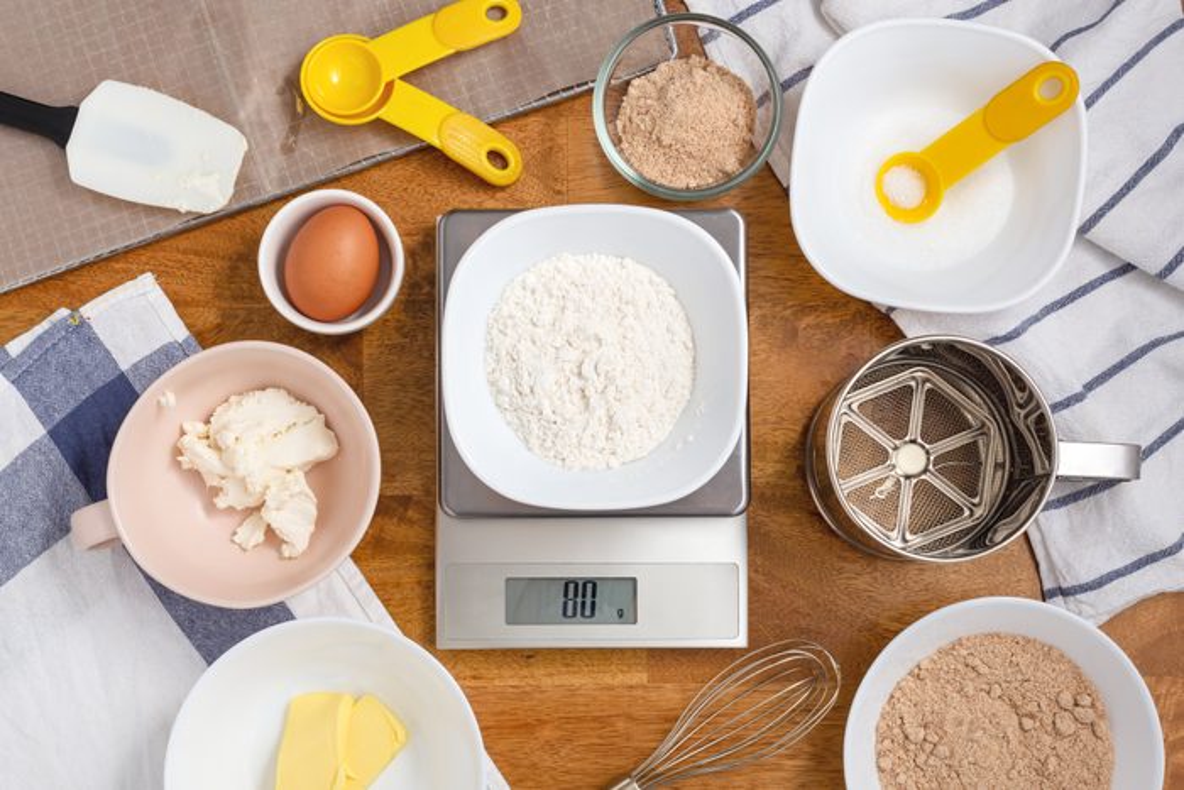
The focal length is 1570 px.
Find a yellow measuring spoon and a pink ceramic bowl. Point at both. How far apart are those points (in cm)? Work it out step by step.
Yellow measuring spoon: pixel (973, 141), depth: about 73.9 cm
Pink ceramic bowl: pixel (186, 506), depth: about 72.9 cm
Gap in the image plane: about 40.7 cm
Depth gap = 73.9 - 72.9 = 1.0 cm
Straight-line distance = sqrt(gap in the image plane^2 + depth gap^2) = sqrt(40.7^2 + 1.0^2) = 40.7 cm
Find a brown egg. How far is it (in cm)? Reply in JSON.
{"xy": [332, 264], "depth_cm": 71.7}
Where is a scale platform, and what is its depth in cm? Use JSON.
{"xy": [586, 548], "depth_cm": 75.1}
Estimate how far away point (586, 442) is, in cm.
69.1
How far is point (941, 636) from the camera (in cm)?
73.1
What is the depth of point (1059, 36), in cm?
76.3
